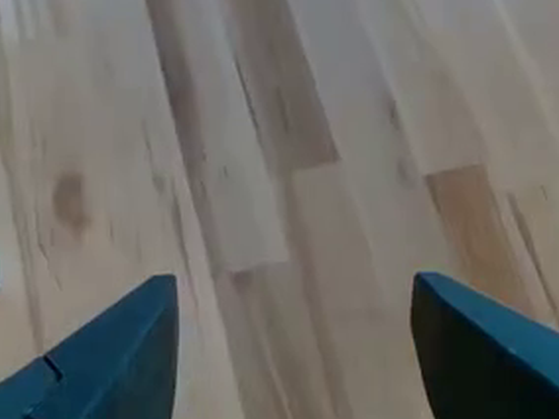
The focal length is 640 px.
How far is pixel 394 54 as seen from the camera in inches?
15.55

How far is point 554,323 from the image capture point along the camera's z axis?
1.148ft

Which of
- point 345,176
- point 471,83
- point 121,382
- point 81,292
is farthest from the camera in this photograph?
point 471,83

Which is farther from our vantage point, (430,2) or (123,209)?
(430,2)

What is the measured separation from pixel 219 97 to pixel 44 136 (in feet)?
0.33

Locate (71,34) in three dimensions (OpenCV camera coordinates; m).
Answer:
(-0.125, -0.105, 0.372)

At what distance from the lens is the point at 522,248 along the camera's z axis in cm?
36.2

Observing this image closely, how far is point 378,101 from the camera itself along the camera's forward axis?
0.38 meters

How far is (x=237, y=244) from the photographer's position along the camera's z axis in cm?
34.2

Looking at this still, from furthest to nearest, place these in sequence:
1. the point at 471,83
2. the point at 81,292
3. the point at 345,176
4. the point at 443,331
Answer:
the point at 471,83, the point at 345,176, the point at 81,292, the point at 443,331

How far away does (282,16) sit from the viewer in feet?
1.29

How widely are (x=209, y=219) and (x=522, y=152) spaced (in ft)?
0.62

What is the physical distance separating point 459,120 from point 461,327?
0.32m

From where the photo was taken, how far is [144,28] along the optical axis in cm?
37.9

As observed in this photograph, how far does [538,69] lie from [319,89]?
0.463 ft

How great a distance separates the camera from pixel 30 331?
31.2cm

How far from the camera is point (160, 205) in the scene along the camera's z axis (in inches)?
13.51

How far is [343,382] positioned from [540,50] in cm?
24.6

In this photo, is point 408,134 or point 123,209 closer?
point 123,209

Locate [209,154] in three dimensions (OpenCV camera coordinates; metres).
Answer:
(-0.040, -0.031, 0.357)

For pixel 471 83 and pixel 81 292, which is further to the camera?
pixel 471 83

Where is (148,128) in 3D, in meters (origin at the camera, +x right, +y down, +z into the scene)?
(-0.075, -0.046, 0.357)

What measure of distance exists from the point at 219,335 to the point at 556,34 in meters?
0.29
